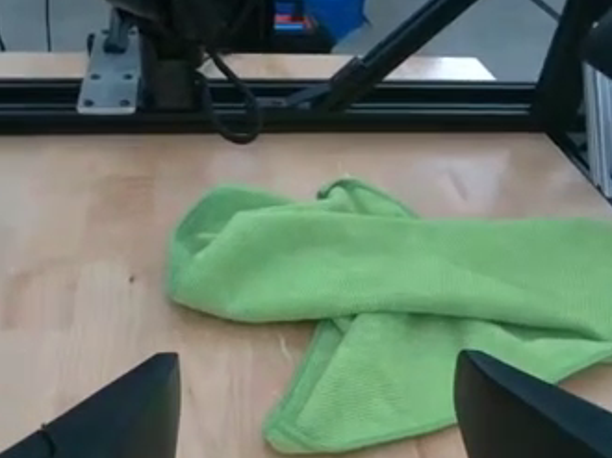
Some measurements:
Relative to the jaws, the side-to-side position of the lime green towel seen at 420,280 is 8.5 centimetres right.
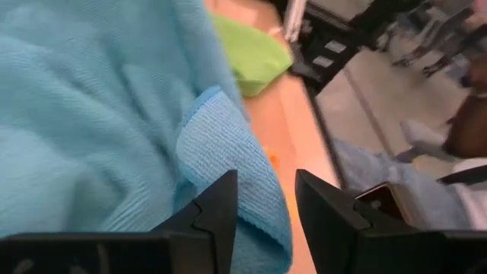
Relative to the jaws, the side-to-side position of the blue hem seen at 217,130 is 2.4 centimetres left.
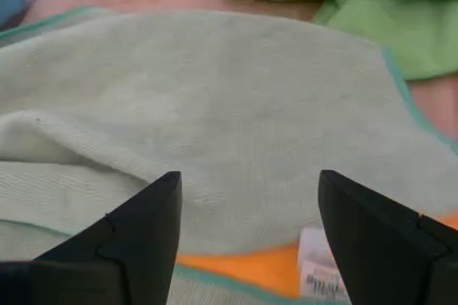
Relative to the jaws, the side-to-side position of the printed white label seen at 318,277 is 3.9 centimetres right.
